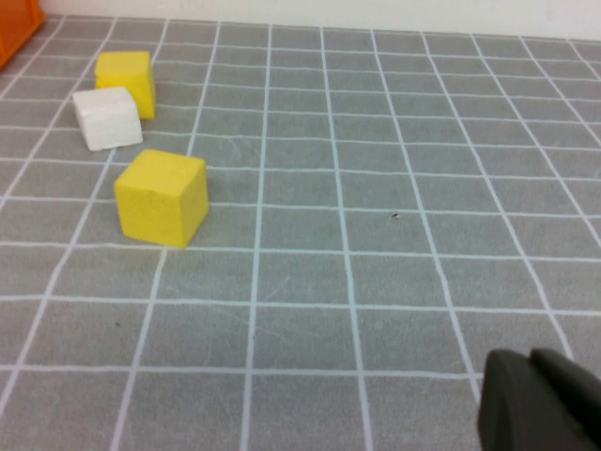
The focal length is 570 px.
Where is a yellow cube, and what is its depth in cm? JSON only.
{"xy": [161, 194], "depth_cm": 28.4}
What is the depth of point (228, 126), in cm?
40.8
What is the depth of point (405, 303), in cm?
28.3
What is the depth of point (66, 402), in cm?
23.1
